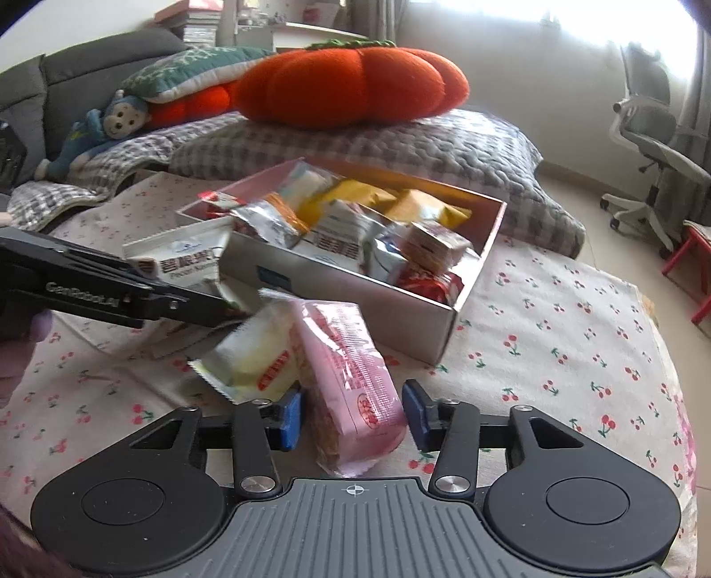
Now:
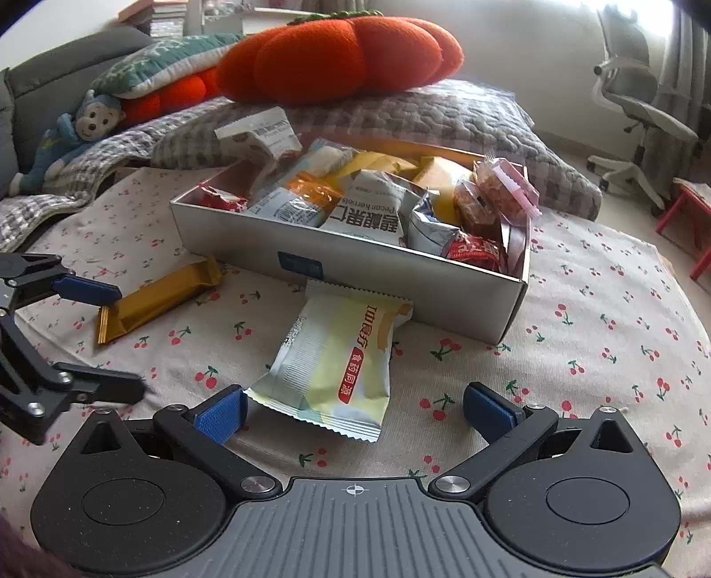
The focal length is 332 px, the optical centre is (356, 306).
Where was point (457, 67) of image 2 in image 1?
[461, 101]
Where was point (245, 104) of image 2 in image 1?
[258, 123]
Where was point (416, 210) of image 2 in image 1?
[378, 240]
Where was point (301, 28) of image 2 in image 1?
[313, 56]
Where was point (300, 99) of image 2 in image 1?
[306, 124]
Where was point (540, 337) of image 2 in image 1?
[481, 363]
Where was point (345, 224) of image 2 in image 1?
[316, 248]
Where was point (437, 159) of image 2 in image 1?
[413, 192]
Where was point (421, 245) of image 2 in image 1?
[375, 272]
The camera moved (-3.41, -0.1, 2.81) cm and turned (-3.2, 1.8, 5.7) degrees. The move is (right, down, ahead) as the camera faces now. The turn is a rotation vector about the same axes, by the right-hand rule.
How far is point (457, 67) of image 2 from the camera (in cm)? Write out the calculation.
Match in image 1: (461, 101)
Lens distortion: too large to triangulate
Depth ≈ 37.7 cm
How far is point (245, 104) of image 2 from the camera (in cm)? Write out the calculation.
Match in image 1: (258, 123)
Lens distortion: too large to triangulate
Depth ≈ 40.1 cm
